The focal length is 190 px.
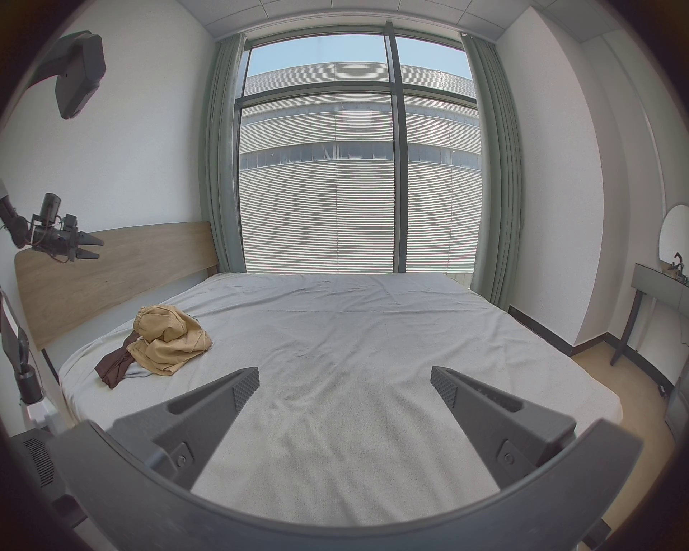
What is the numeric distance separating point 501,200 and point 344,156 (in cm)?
137.3

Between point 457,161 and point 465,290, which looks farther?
point 457,161

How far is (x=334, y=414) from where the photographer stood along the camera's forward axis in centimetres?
34.4

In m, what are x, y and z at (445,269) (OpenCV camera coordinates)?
(0.880, -0.053, 1.495)

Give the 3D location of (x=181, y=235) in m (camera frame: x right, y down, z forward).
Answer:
(-1.197, -0.299, 1.083)

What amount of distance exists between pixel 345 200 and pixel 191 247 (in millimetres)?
1299

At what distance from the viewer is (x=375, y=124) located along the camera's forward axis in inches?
51.88

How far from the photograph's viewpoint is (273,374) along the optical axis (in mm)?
462

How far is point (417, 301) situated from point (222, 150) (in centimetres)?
182.5

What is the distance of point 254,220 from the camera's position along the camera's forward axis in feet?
5.003

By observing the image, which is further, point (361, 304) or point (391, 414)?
point (361, 304)

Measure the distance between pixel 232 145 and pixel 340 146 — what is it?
940 millimetres

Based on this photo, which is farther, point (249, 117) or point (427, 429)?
point (249, 117)

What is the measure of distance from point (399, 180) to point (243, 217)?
137.8 cm

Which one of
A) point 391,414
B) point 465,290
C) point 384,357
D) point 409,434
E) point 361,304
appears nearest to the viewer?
point 409,434

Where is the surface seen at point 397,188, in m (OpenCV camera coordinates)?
(0.430, -0.699, 1.387)

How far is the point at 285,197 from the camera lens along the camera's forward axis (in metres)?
1.480

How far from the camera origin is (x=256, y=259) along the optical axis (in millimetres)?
1598

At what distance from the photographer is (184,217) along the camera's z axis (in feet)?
3.852

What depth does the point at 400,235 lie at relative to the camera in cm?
142.9

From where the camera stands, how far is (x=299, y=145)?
1374 mm

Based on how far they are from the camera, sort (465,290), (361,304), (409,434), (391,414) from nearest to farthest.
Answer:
(409,434)
(391,414)
(361,304)
(465,290)

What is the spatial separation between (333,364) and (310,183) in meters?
1.421
